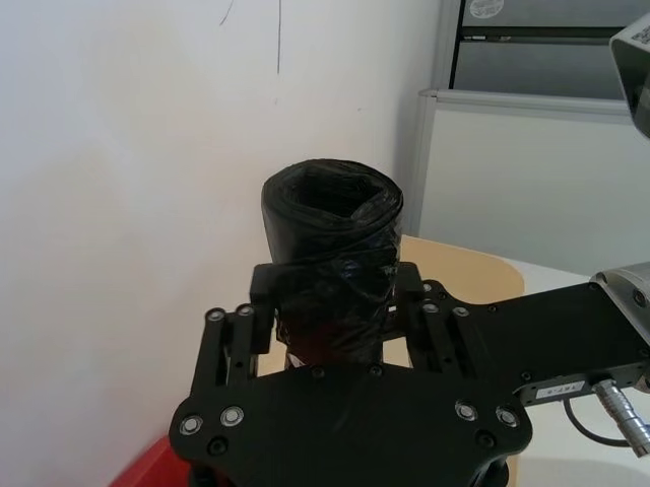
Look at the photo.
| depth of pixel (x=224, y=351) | 0.155m |
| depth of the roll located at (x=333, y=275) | 0.145m |
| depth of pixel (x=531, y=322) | 0.169m |
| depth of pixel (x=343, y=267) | 0.144m |
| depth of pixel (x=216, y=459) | 0.107m |
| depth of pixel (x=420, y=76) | 0.858m |
